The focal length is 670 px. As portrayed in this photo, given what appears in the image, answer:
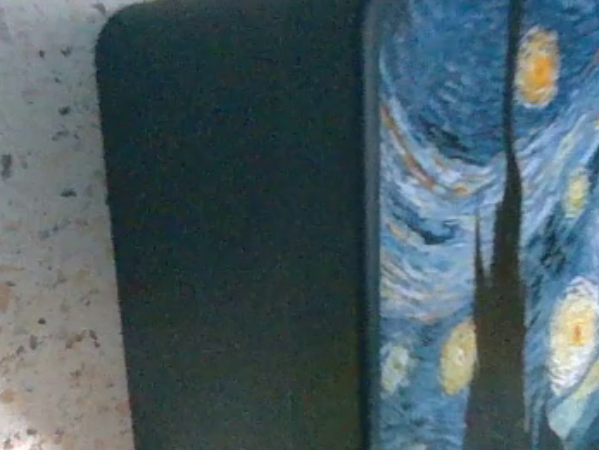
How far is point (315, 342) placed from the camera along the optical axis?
0.307ft

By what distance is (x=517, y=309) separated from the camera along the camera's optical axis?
0.111 m

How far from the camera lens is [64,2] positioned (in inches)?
5.14

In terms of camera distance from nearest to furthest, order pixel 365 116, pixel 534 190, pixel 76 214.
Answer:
1. pixel 365 116
2. pixel 534 190
3. pixel 76 214

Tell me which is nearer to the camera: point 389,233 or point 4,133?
point 389,233

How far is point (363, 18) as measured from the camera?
78 mm

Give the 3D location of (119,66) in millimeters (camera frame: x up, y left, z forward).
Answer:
(29, 33, 127)

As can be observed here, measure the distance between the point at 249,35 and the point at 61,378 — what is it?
8.3cm

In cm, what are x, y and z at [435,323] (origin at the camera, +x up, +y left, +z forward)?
(-1.4, -2.0, 9.6)

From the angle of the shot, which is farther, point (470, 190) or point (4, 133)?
point (4, 133)

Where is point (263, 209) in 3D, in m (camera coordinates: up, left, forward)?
(0.002, 0.005, 0.098)

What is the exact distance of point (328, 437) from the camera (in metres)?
0.095

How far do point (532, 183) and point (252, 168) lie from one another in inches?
1.82

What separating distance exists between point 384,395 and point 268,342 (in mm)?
21

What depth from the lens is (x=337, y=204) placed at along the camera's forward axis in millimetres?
85

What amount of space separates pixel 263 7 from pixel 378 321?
0.149ft

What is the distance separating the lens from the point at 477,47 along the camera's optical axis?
93 millimetres

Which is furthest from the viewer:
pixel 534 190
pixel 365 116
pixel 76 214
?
pixel 76 214

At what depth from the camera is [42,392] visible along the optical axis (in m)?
0.137

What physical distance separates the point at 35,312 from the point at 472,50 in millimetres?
95

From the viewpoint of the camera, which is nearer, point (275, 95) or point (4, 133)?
point (275, 95)

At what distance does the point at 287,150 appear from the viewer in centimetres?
9.1
